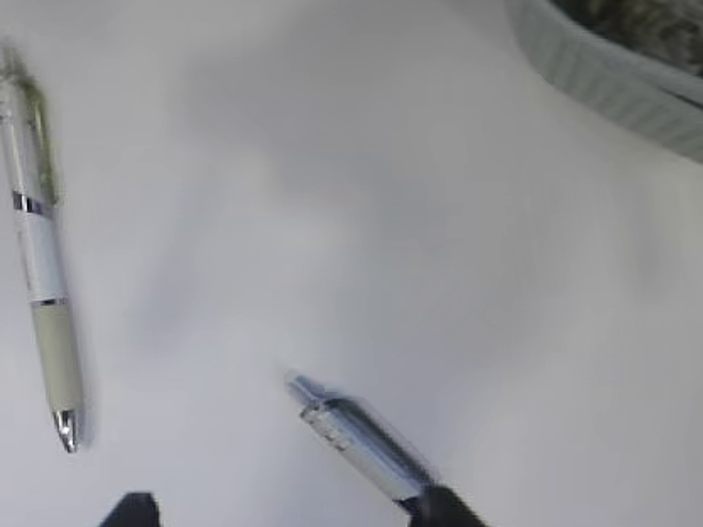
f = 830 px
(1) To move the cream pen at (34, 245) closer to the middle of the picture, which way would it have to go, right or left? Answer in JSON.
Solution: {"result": "right"}
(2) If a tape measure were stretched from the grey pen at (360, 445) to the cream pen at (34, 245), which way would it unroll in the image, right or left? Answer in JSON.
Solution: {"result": "left"}
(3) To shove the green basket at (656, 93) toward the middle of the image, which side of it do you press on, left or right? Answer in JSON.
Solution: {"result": "right"}
